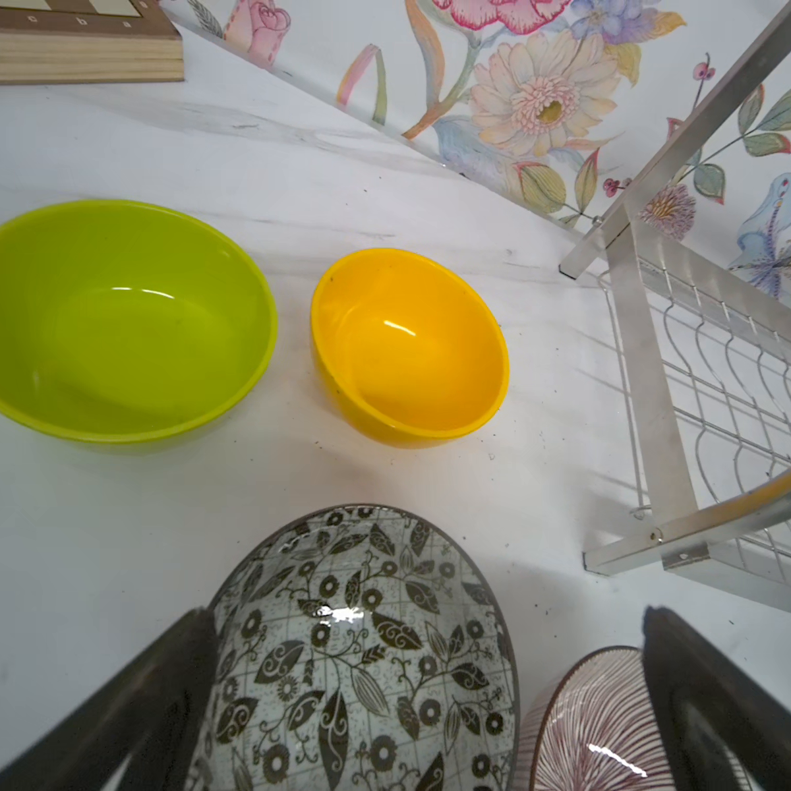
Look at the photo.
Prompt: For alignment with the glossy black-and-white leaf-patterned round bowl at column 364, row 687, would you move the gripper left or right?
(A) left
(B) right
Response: A

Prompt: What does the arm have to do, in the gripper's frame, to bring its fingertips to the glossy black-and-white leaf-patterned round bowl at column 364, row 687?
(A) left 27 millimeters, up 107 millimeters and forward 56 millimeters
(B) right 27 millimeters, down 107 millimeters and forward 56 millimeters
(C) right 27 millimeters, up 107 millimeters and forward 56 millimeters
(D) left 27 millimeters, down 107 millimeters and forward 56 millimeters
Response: D

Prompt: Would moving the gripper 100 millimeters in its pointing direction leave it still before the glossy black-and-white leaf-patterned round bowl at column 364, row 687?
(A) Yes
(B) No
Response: B

